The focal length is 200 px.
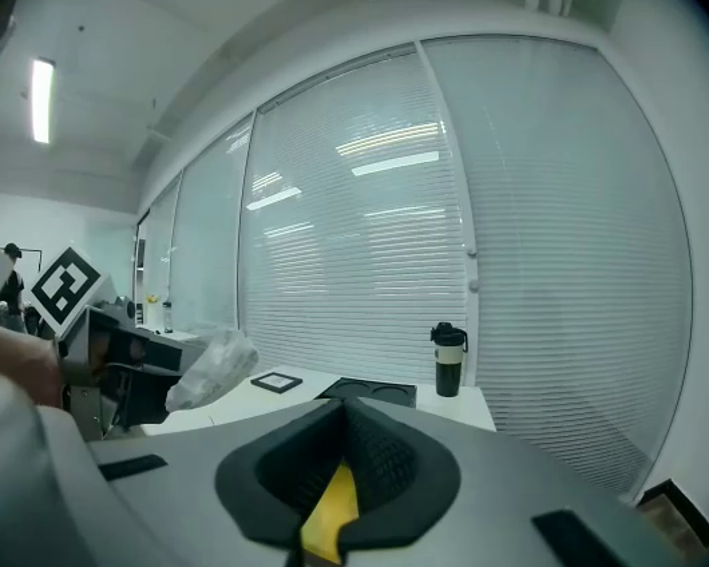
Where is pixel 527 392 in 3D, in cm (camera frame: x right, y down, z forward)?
(54.6, 33.1, 46.8)

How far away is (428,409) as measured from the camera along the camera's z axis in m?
0.43

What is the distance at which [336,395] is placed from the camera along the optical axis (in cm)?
39.8

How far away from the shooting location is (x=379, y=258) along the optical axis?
0.69 metres

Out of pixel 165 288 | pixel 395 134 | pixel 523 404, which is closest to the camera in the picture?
pixel 523 404

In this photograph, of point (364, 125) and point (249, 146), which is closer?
point (364, 125)

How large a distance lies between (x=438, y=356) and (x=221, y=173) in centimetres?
162.1

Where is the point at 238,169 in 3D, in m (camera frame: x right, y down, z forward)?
(-0.707, -0.718, 1.065)

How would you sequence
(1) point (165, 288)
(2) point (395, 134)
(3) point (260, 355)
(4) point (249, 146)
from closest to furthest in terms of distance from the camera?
(2) point (395, 134), (3) point (260, 355), (4) point (249, 146), (1) point (165, 288)

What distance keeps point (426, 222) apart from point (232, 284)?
98.9 centimetres

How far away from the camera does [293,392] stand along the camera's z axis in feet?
1.81

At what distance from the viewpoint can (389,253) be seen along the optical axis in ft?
2.22

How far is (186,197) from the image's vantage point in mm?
1361

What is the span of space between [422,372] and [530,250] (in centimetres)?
51.4

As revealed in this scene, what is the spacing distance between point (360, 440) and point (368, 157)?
86.8 centimetres

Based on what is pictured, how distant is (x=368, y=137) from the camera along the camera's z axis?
2.416 feet

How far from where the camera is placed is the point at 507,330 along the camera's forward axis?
0.52m

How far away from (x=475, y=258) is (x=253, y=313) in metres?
0.96

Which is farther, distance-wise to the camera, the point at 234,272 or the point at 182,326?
the point at 182,326

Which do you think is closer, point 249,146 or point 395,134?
point 395,134

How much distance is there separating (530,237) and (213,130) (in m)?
2.27

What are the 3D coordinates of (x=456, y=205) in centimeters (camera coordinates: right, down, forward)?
(33.0, -25.6, 60.0)

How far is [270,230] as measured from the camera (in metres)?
0.90
